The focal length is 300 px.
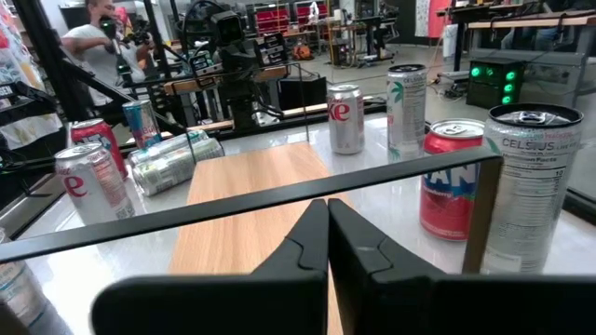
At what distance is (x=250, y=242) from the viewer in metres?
0.292

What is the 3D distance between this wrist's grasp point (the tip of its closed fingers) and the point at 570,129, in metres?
0.202

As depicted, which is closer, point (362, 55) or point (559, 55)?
point (559, 55)

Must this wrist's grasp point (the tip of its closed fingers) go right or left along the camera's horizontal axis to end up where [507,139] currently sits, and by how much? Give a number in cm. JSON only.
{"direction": "right", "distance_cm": 14.3}

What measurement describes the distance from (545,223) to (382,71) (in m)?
3.758

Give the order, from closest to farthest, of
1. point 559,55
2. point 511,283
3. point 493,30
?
point 511,283 < point 559,55 < point 493,30

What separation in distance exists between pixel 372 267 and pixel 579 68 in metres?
3.321

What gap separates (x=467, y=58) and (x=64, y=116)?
375.0 centimetres

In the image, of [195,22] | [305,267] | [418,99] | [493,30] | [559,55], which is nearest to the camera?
[305,267]

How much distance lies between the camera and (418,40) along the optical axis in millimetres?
4077

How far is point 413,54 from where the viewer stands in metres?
4.151

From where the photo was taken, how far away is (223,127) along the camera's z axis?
767mm

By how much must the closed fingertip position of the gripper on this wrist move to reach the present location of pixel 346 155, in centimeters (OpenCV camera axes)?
(7.8, -3.9, 45.3)

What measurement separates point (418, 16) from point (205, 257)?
4.535 m

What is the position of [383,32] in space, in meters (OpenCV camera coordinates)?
(1.165, -1.872, 4.179)

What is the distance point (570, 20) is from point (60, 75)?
2.984 m

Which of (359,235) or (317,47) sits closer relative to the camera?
(359,235)

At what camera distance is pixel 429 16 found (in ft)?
12.650

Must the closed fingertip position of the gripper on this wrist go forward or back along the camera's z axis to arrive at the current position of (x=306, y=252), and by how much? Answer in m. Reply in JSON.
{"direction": "back", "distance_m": 0.040}

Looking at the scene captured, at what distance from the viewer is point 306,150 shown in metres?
0.472

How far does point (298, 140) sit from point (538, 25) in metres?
2.622

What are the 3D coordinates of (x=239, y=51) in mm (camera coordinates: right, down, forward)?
(-106, -207, 541)

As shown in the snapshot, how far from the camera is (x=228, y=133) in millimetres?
745

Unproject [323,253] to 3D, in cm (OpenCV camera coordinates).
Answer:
(0.6, 2.0, 6.9)

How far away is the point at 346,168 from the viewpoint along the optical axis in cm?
50.9

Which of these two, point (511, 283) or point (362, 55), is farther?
point (362, 55)

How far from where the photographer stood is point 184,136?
0.624 metres
